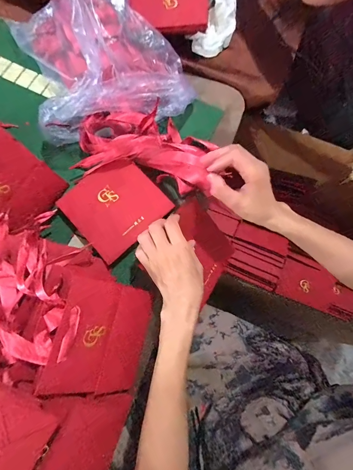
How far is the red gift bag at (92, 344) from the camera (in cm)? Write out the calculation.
Edges: (111, 281), (81, 394)
True size ≈ 15.8 cm
Size in pixels = sqrt((111 - 81)^2 + (394 - 281)^2) = 117 px
Focal length ≈ 270 px
Distance from the camera = focal length * true size / size in pixels = 270 * 15.8 / 117 = 36.5 cm
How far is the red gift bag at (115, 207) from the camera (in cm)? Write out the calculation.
Edges: (82, 235), (147, 176)
True size ≈ 14.3 cm
Size in pixels = sqrt((147 - 82)^2 + (235 - 176)^2) = 88 px
Distance from the camera = focal length * true size / size in pixels = 270 * 14.3 / 88 = 43.9 cm
